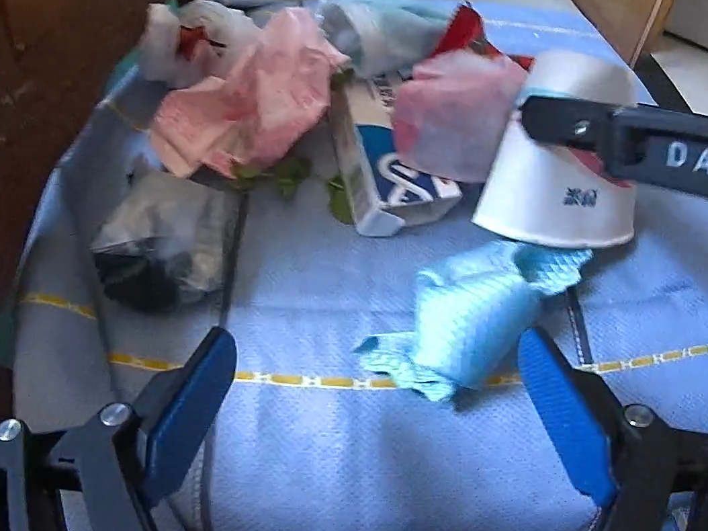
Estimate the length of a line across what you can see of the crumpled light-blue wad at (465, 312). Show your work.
Real span ≈ 8.1 cm
Edge pixels: (398, 386), (528, 244)
Span in pixels = √((528 - 398)² + (386 - 244)²) = 193 px
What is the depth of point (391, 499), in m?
0.131
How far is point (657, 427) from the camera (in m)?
0.064
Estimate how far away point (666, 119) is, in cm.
9.2
